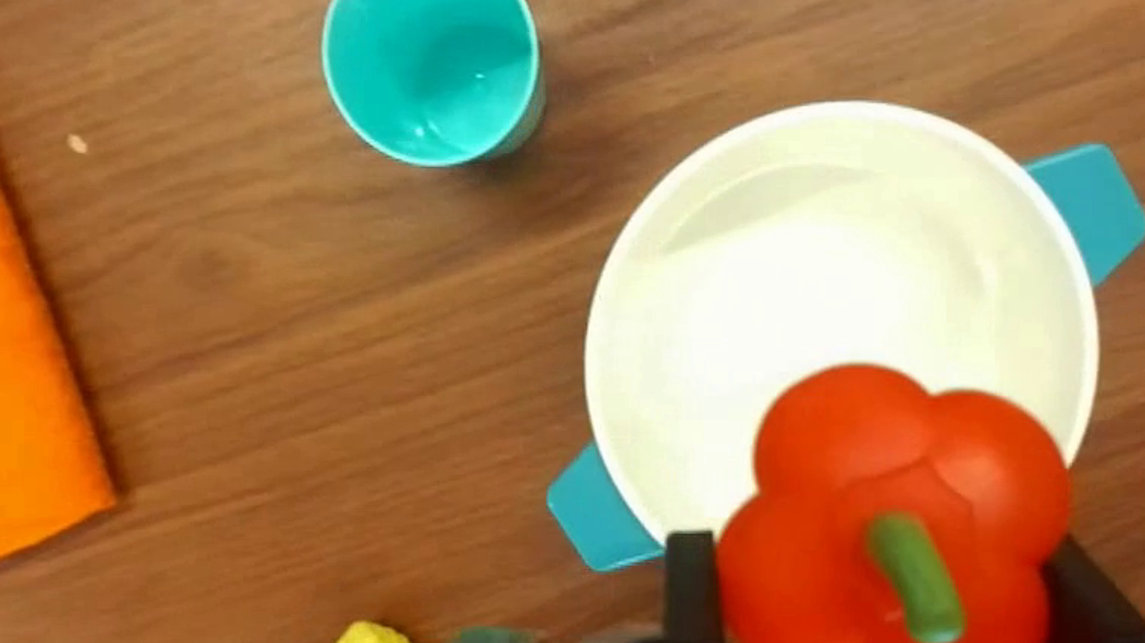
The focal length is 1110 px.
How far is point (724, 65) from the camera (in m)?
0.319
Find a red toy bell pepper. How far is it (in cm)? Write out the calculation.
Location: (892, 539)
Endpoints: (757, 492), (1043, 589)
Span in pixels = √((1043 − 757)² + (589 − 492)²) = 302 px
Actual span ≈ 4.0 cm
Distance from the camera = focal length × actual span / span in pixels = 1110 × 4.0 / 302 = 14.7 cm
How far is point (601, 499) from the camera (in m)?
0.288
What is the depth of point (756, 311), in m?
0.332
